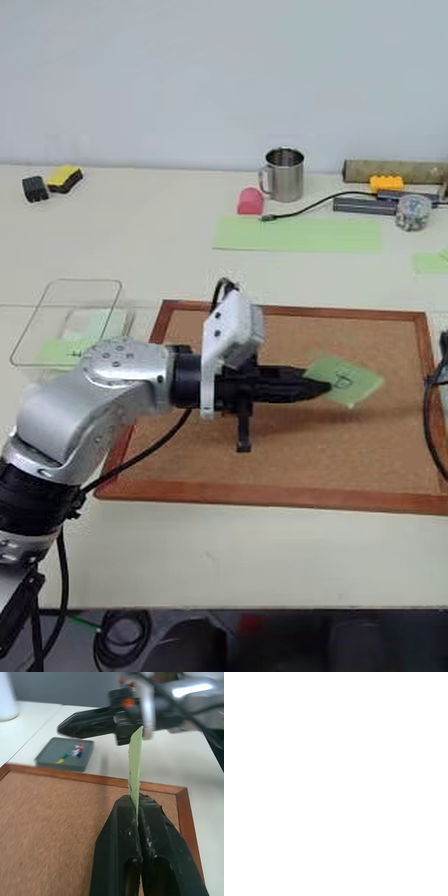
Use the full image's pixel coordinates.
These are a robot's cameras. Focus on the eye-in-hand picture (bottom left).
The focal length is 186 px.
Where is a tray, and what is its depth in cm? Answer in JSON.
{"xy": [52, 758], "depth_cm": 33.7}
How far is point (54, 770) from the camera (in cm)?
29.3
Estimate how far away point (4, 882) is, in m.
0.17
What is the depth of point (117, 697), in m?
0.21
